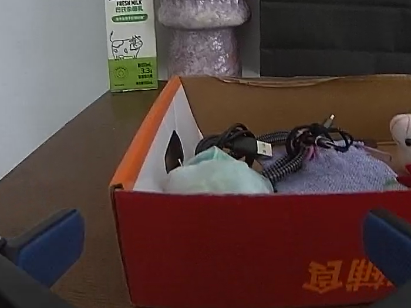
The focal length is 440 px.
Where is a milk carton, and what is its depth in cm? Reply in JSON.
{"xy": [129, 13], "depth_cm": 61.1}
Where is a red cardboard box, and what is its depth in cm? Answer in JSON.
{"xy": [203, 215], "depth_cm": 18.4}
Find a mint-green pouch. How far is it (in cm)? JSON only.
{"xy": [217, 177], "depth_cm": 22.6}
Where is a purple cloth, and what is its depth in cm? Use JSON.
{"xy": [337, 172], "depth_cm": 28.2}
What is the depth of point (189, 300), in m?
0.20
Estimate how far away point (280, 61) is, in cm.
59.1
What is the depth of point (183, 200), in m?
0.18
